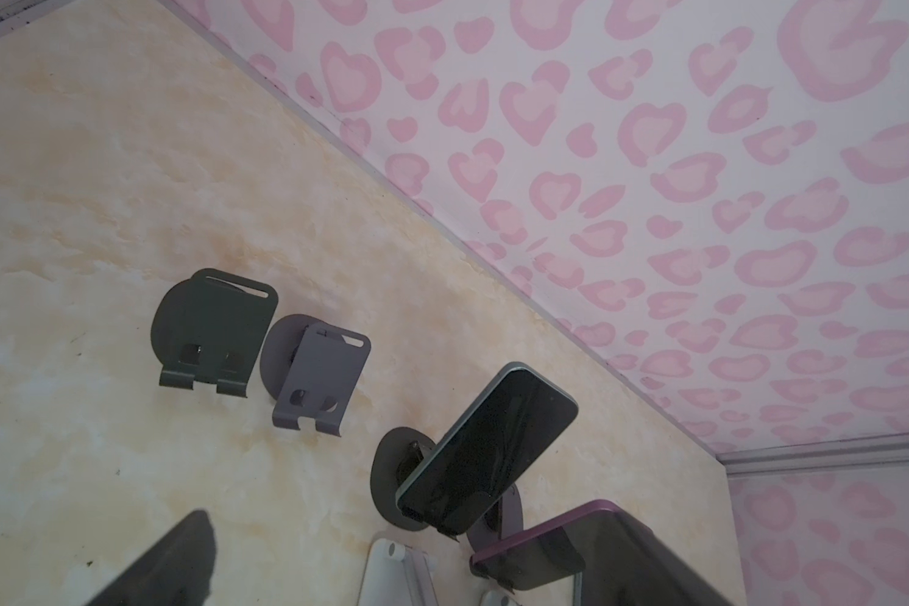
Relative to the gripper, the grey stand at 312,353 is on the left.
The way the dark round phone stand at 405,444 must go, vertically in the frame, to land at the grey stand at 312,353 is up.
